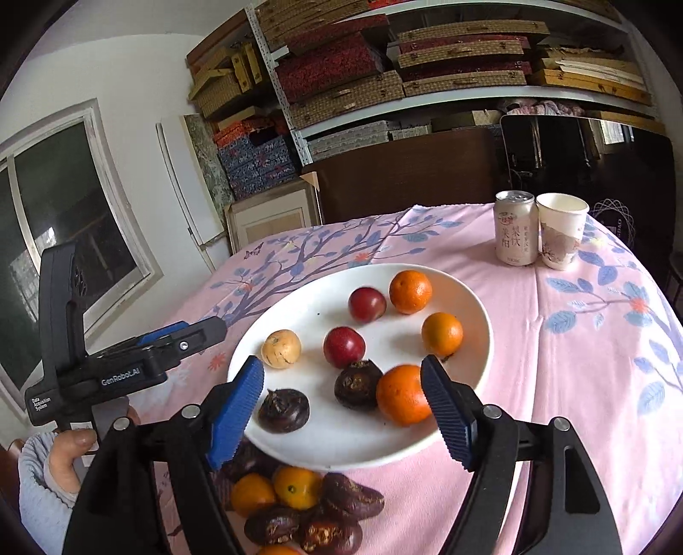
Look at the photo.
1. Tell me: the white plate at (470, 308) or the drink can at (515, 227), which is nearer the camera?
white plate
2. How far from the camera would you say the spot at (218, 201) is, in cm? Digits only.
144.5
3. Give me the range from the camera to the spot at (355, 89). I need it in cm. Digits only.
86.7
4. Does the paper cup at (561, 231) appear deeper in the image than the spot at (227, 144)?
no
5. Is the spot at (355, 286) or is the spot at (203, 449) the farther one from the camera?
spot at (355, 286)
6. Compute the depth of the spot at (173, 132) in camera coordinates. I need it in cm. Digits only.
106.9
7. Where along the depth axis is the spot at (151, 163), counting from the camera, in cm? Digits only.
102.4
